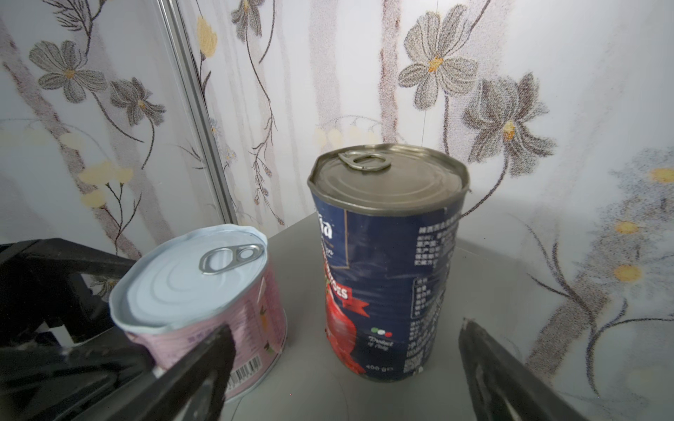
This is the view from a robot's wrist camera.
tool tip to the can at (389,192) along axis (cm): 2.6
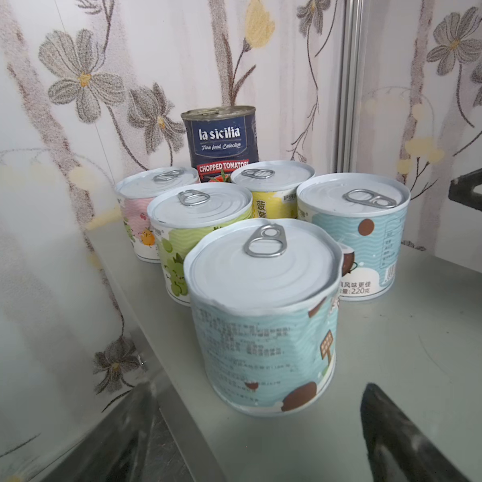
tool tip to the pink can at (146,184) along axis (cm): 17.6
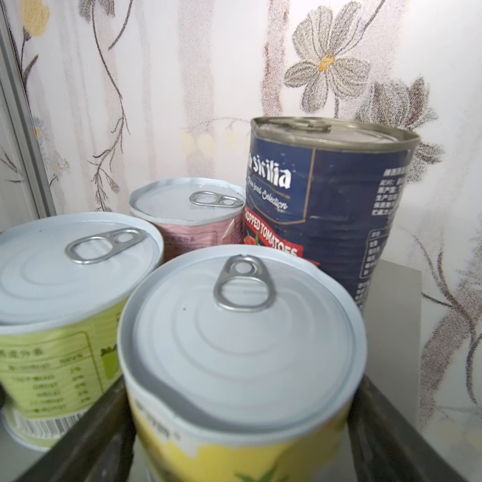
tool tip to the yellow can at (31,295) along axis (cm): 1.1
